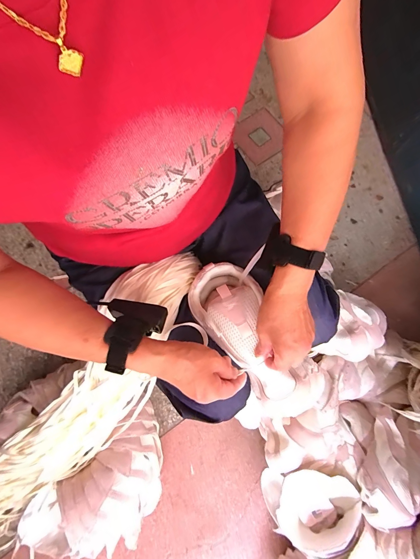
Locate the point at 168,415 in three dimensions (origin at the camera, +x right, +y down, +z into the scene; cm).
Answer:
(-11.9, 39.2, 80.3)

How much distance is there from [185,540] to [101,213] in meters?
0.89

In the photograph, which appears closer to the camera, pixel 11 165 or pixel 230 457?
pixel 11 165

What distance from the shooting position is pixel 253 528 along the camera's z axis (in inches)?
29.00

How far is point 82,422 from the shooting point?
25.76 inches

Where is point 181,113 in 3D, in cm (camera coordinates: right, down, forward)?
(-1.9, -10.9, 18.3)

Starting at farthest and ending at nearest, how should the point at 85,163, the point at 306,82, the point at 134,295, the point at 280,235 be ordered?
the point at 134,295
the point at 280,235
the point at 306,82
the point at 85,163

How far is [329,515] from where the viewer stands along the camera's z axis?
67.5cm

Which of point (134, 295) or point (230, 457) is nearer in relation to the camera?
point (134, 295)

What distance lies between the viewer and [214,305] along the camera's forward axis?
0.40m

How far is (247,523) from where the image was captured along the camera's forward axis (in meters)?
0.74

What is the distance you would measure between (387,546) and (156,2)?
3.046ft

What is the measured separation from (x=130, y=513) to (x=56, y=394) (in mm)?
328

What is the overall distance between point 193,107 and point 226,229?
26.5 cm

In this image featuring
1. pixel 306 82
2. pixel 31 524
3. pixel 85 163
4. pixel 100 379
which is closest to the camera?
pixel 85 163

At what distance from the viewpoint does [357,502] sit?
0.63 metres

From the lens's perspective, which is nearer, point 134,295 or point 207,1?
point 207,1

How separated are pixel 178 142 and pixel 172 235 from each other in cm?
18.1

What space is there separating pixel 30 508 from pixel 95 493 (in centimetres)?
24.0

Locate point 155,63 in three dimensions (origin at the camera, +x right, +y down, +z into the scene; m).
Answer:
(-0.031, -0.122, 0.158)

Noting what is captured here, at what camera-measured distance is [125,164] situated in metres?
0.19

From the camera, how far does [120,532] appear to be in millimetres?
632

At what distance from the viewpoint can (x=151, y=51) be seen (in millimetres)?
154
